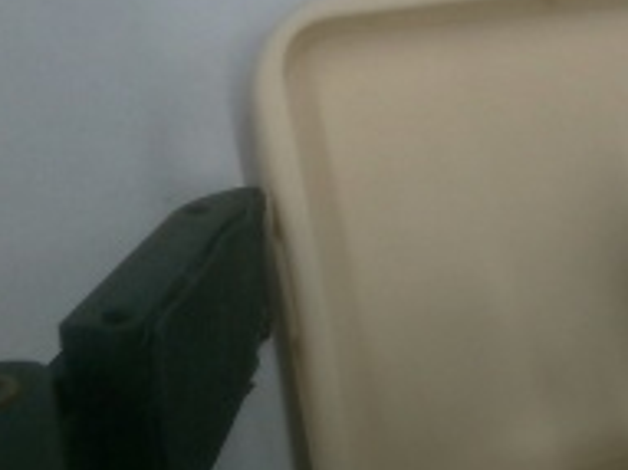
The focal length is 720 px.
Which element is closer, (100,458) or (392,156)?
(100,458)

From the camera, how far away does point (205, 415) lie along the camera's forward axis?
2.94 inches

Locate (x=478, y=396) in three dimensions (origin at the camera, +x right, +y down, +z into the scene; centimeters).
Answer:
(2.6, 2.6, 11.3)

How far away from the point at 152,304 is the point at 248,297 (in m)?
0.021

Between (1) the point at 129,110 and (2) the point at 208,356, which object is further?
(1) the point at 129,110

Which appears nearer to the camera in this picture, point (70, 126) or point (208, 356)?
point (208, 356)

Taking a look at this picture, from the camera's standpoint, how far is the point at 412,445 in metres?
0.112

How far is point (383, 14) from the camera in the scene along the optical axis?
4.51 inches

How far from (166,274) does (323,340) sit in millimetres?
44

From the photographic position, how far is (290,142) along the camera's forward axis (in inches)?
4.41

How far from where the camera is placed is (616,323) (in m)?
0.115

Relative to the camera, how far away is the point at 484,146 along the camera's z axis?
0.377ft

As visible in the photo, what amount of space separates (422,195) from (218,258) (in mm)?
47

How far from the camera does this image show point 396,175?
0.114 metres

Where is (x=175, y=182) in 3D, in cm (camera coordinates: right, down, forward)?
(-2.0, -0.8, 11.3)

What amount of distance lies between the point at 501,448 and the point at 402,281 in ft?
0.102

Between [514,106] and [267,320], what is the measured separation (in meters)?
0.053

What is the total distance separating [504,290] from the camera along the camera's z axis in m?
0.114

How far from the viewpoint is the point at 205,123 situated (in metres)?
0.113

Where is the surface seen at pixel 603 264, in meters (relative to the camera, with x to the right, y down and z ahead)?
(0.049, 0.005, 0.115)

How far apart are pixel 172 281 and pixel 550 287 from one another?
69 mm
